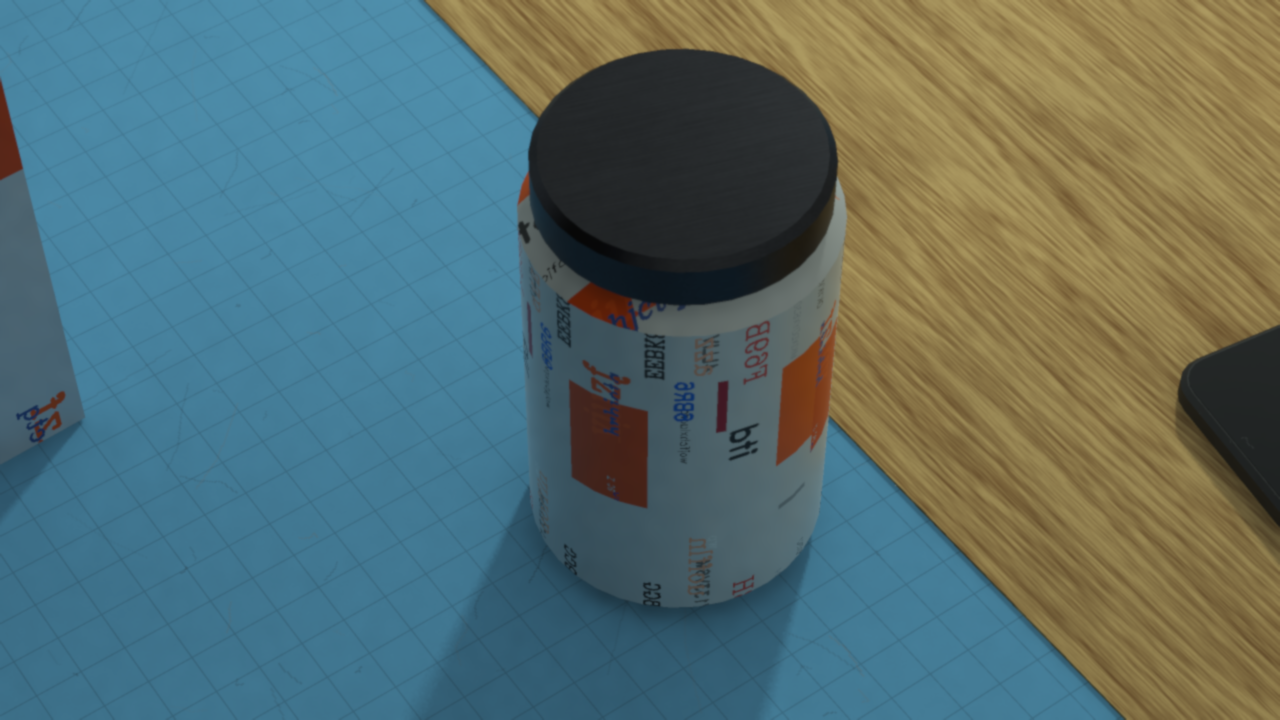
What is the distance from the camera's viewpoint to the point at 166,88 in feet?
2.635

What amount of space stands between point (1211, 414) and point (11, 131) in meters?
0.318

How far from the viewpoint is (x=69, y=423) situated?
71.9 centimetres

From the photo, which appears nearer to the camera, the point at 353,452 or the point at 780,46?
the point at 353,452

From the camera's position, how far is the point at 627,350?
602 millimetres

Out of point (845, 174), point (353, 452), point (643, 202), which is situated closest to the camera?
point (643, 202)

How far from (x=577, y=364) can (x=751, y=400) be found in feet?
0.134

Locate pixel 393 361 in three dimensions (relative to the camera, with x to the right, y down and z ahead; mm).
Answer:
(-68, 0, 735)

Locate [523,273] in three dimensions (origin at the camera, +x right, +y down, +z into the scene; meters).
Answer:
(-0.027, -0.020, 0.620)

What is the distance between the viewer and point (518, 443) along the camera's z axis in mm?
717

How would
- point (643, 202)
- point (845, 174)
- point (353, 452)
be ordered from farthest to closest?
point (845, 174), point (353, 452), point (643, 202)

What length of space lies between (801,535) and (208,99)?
0.789 ft

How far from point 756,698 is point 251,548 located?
0.137 meters

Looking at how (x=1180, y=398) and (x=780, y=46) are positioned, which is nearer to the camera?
(x=1180, y=398)

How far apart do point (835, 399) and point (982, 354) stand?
4.4 centimetres

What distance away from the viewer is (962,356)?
73.6 cm

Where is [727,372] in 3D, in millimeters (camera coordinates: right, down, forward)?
(20, 3, 607)

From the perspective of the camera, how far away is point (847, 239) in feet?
2.505

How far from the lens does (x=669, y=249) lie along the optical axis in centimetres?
58.5

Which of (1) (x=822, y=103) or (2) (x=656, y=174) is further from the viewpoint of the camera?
(1) (x=822, y=103)

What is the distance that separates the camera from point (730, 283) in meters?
0.588

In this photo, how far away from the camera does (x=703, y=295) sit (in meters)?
0.590
